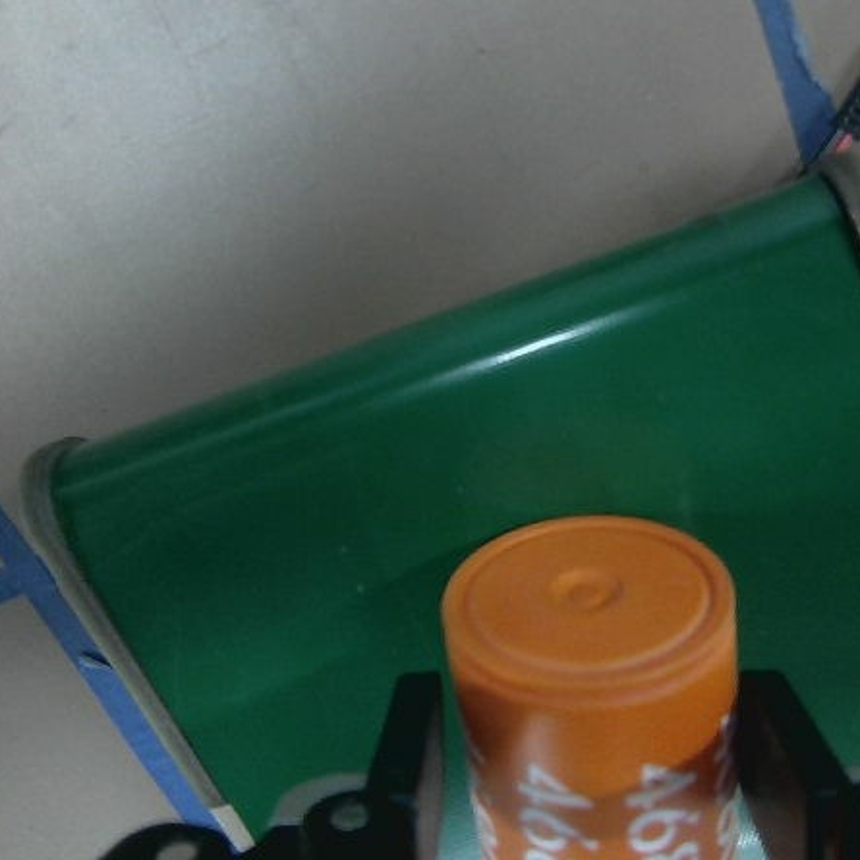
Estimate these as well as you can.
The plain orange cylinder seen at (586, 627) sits five inches from the camera.
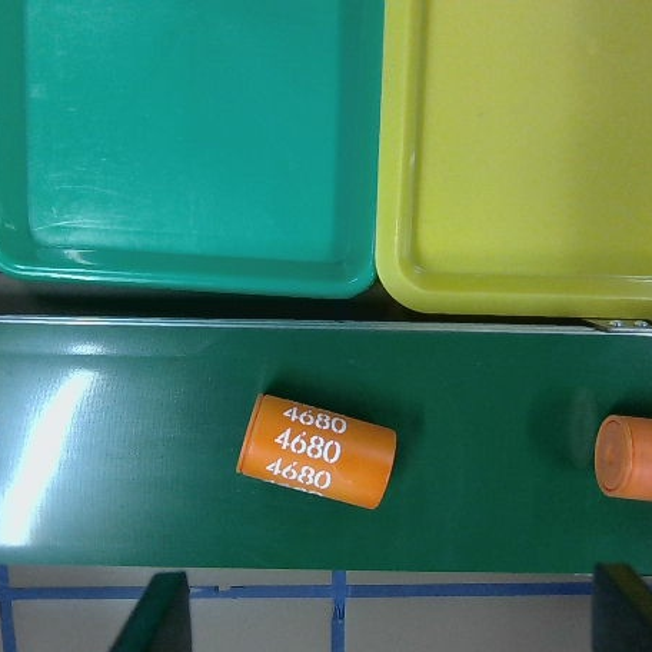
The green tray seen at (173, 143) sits seventeen inches from the camera.
